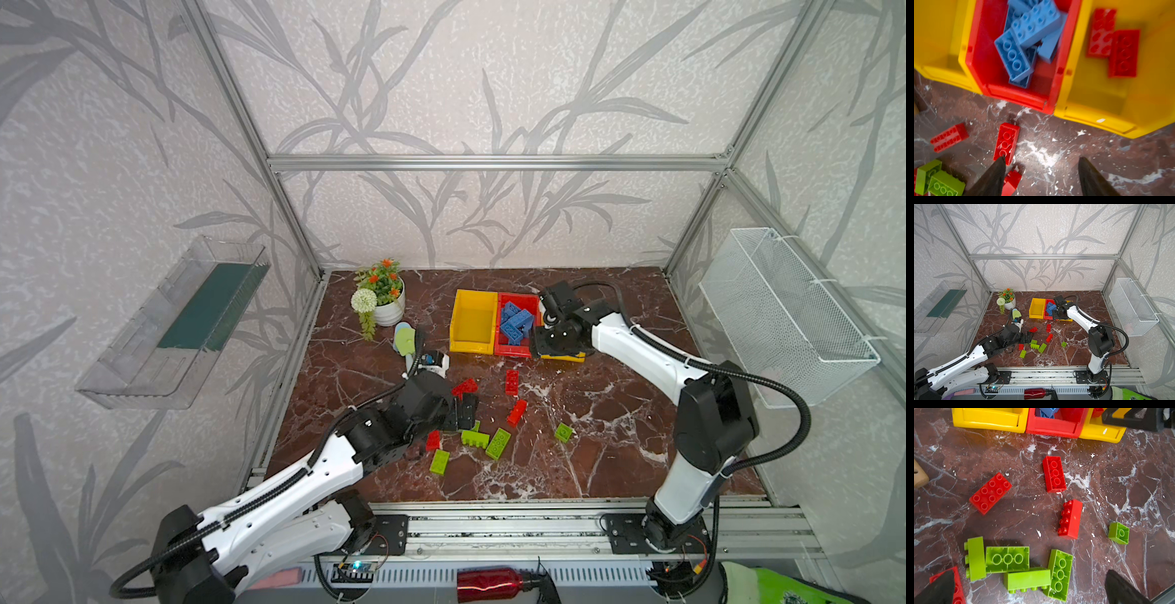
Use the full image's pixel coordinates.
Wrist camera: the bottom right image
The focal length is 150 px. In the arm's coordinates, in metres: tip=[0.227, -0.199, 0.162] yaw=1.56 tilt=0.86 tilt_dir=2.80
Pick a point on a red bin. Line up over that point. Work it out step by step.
Red bin: at (1050, 428)
Where the gripper would land: (993, 563)
Offset right in the image ≈ 0.089 m
Offset up in the image ≈ 0.224 m
Image right, in the arm's axes = (cos(yaw), sin(yaw)) = (cos(1.56), sin(1.56)) = (0.011, 1.000)
Image up, in the arm's axes = (-sin(yaw), cos(yaw)) = (-1.000, 0.011)
Move = offset right × image right + offset up × image up = 0.089 × (0.011, 1.000) + 0.224 × (-1.000, 0.011) = (-0.223, 0.091) m
Target = tip + move = (0.227, -0.199) + (-0.223, 0.091) = (0.004, -0.108) m
Length of the move = √((-0.223)² + 0.091²) = 0.241 m
Already lined up (within 0.02 m)? 0.241 ≥ 0.02, so no
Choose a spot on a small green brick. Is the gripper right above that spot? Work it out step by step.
Small green brick: at (1119, 532)
Where the gripper would land: (993, 563)
Offset right in the image ≈ 0.242 m
Offset up in the image ≈ 0.045 m
Image right, in the arm's axes = (cos(yaw), sin(yaw)) = (cos(1.56), sin(1.56)) = (0.011, 1.000)
Image up, in the arm's axes = (-sin(yaw), cos(yaw)) = (-1.000, 0.011)
Move = offset right × image right + offset up × image up = 0.242 × (0.011, 1.000) + 0.045 × (-1.000, 0.011) = (-0.042, 0.242) m
Target = tip + move = (0.227, -0.199) + (-0.042, 0.242) = (0.185, 0.043) m
Length of the move = √((-0.042)² + 0.242²) = 0.246 m
Lined up (within 0.02 m)? 0.246 ≥ 0.02, so no
